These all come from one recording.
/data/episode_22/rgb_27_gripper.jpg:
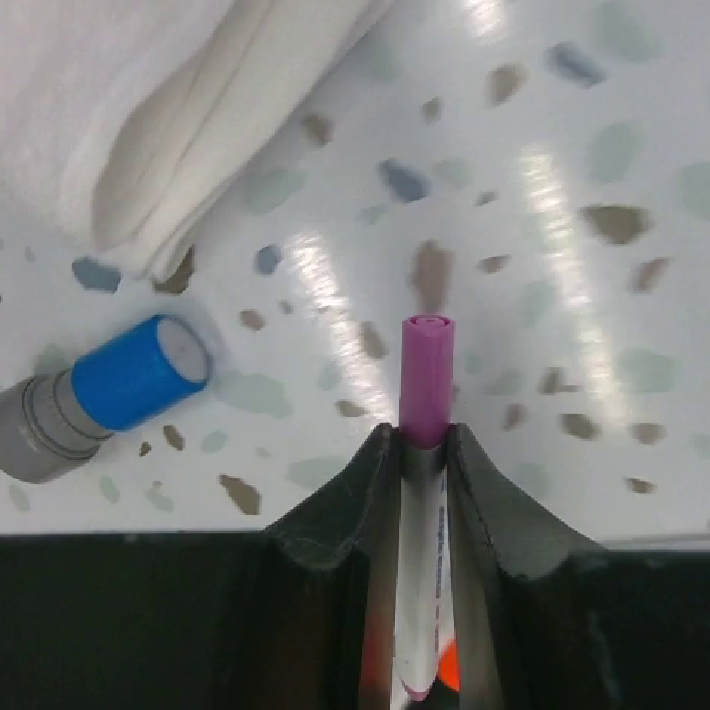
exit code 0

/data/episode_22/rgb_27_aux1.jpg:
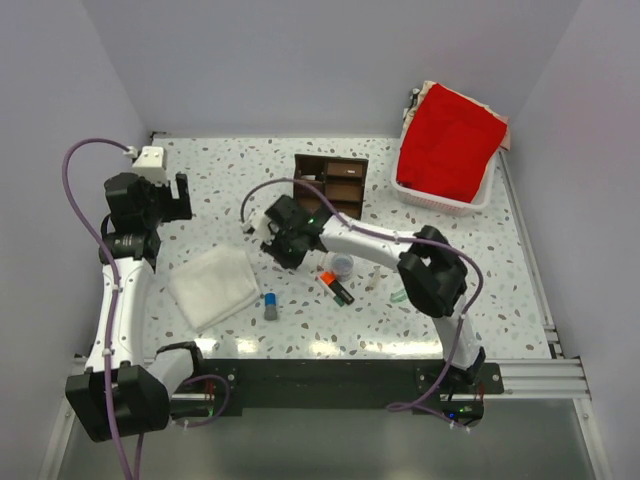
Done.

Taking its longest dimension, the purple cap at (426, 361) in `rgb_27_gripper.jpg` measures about 3cm.
